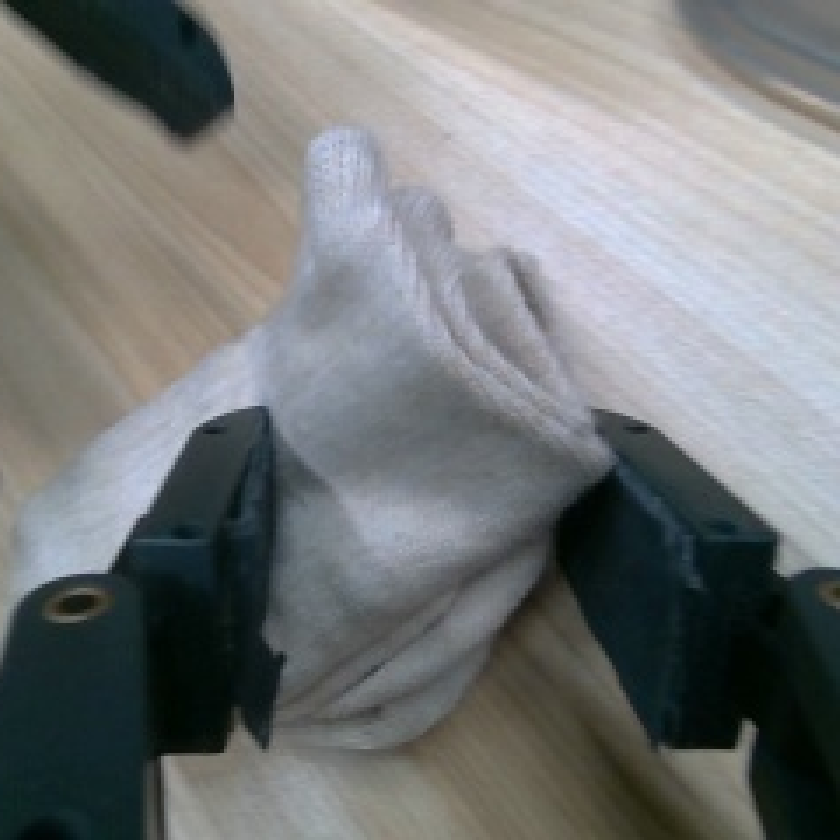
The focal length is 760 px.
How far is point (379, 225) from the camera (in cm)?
8.0
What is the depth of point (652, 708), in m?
0.072
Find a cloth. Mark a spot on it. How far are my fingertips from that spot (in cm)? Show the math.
Where the fingertips would meet: pixel (412, 464), depth ~ 11.2 cm
Cloth: pixel (442, 449), depth ~ 7.9 cm
Forward = object depth - fingertip depth = 7.9 - 11.2 = -3.3 cm
Right of the fingertips ~ 0.1 cm
Down from the fingertips ~ -0.3 cm
Straight-line distance = sqrt(forward**2 + right**2 + down**2) = sqrt((-3.3)**2 + 0.1**2 + (-0.3)**2) = 3.3 cm
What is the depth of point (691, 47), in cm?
13.6
